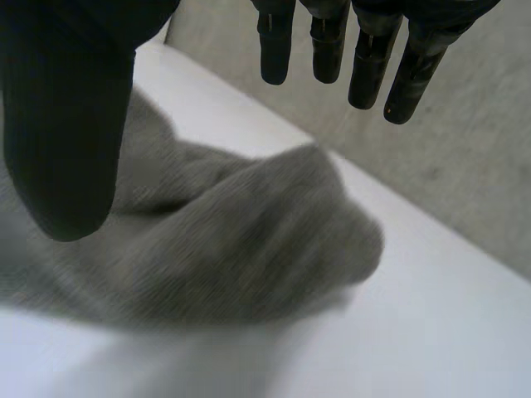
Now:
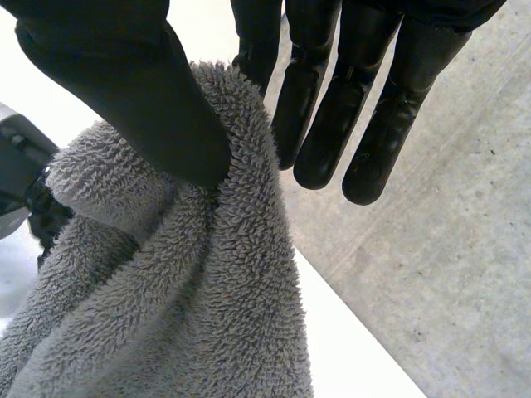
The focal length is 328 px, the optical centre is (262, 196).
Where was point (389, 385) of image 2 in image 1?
[415, 222]
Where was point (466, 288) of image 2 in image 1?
[477, 112]
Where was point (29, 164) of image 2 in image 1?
out of view
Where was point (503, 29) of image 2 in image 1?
out of view
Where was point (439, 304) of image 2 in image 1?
[452, 135]
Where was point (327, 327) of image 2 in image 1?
[343, 184]
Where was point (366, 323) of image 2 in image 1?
[379, 178]
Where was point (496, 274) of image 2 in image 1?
[510, 84]
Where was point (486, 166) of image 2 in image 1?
out of view
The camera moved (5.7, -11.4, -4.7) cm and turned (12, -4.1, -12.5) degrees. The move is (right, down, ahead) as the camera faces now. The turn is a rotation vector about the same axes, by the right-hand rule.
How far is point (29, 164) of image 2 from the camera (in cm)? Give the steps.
Same point in image 1: out of view, so can't triangulate
Depth by eye ~ 22.0 cm
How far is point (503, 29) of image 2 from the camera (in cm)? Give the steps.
Same point in image 1: out of view, so can't triangulate
Depth by eye ~ 59.8 cm
